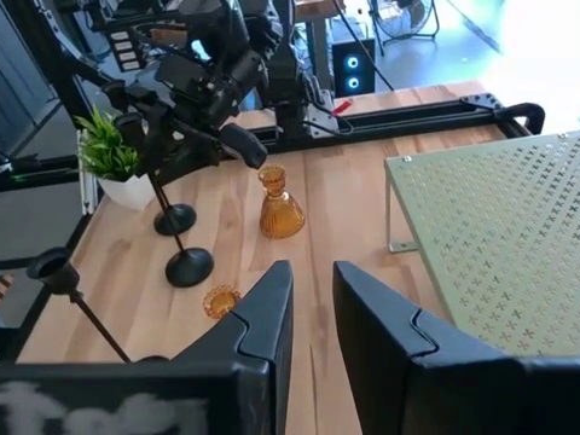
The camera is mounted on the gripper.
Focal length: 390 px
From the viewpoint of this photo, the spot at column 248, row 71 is 45.9 centimeters away.
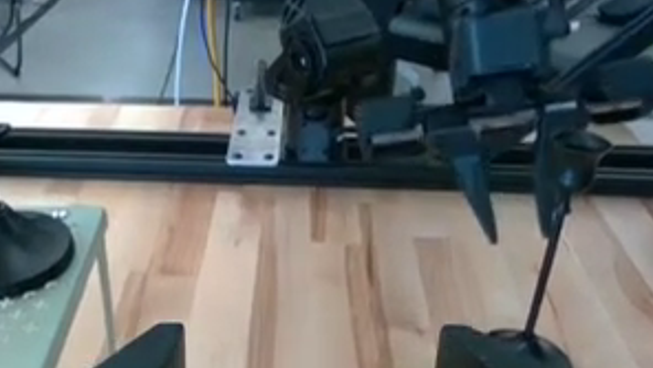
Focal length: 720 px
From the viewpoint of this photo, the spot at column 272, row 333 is 50.3 centimeters away.
